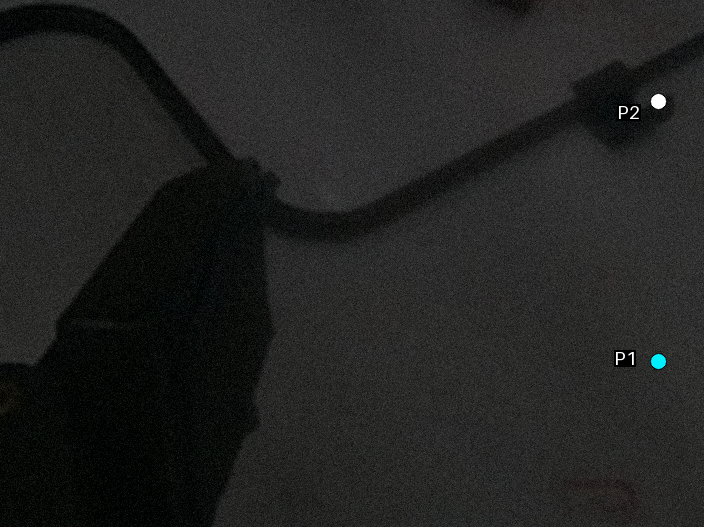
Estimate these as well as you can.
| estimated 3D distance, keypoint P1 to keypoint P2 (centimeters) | 7 |
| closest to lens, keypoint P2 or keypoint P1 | keypoint P1 |
